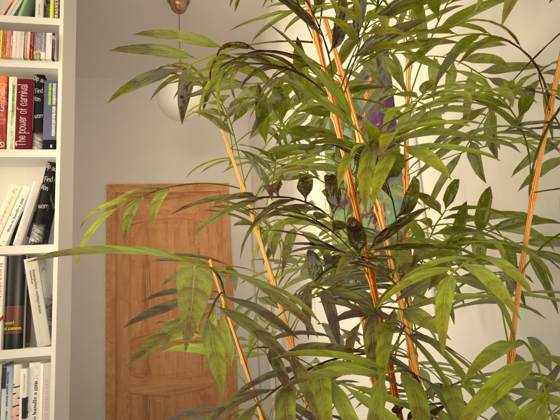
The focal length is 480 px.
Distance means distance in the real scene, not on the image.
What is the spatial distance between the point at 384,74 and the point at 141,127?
280cm

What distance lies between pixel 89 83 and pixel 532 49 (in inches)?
142

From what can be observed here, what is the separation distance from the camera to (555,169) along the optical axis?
82 centimetres

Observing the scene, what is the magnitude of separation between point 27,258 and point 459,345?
146 cm

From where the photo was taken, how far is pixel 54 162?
1.83 meters

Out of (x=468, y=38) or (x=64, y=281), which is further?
(x=64, y=281)

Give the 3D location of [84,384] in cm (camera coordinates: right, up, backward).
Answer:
(-137, -125, -340)

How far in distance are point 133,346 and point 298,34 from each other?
247cm

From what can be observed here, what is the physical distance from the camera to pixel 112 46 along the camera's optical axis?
11.1 ft

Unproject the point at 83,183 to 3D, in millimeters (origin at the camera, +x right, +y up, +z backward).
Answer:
(-1486, 174, -3665)

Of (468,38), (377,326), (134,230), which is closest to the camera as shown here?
(377,326)

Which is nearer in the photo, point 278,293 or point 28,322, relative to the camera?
point 278,293

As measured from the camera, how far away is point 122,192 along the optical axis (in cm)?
370

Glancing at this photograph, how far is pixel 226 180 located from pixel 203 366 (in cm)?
143

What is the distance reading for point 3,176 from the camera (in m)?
1.88

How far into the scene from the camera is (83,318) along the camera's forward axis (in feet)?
11.4

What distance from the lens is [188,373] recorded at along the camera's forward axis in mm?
3576

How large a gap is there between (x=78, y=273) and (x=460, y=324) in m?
3.08

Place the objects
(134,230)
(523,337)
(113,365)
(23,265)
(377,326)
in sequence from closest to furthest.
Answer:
(377,326) → (523,337) → (23,265) → (113,365) → (134,230)

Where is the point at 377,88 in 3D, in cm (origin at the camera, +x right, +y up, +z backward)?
(14, 17, -71)

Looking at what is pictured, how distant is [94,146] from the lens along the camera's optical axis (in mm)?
3736

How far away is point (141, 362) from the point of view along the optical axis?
3.52 m

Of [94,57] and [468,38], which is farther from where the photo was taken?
[94,57]
